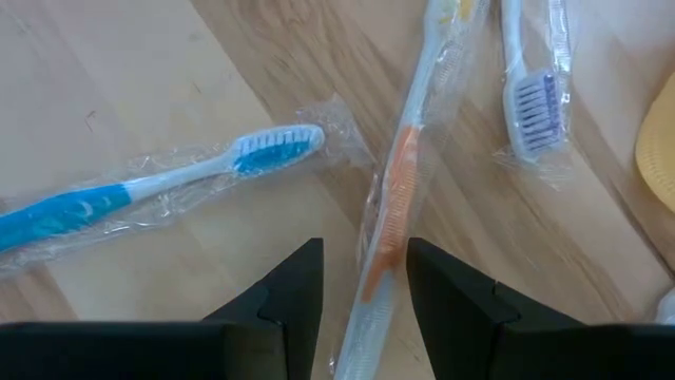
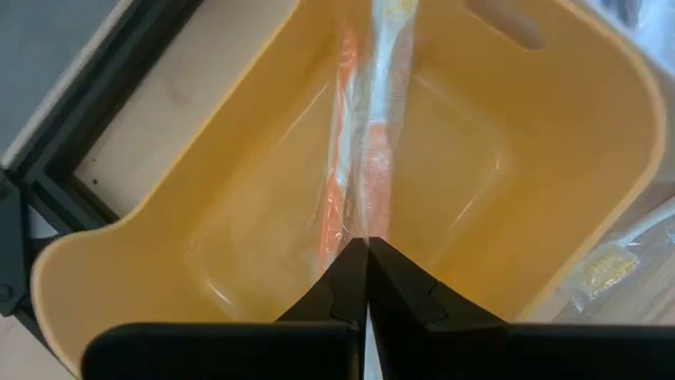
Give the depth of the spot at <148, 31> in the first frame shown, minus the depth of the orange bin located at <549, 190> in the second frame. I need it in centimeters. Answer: -2.9 centimetres
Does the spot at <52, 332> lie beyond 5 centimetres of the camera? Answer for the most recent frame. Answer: yes
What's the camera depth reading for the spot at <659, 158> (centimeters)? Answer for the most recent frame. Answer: 10.1 centimetres
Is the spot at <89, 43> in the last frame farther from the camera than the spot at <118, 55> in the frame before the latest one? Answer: yes
